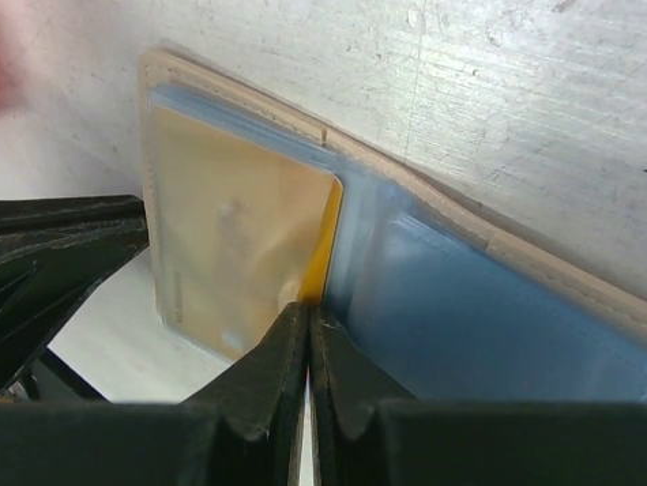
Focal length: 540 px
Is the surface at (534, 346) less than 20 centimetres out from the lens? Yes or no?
Yes
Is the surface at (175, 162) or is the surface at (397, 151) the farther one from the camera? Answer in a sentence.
The surface at (175, 162) is more distant.
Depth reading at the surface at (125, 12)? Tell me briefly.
Close to 14.3 centimetres.
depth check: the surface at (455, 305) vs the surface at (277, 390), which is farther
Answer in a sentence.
That would be the surface at (455, 305).
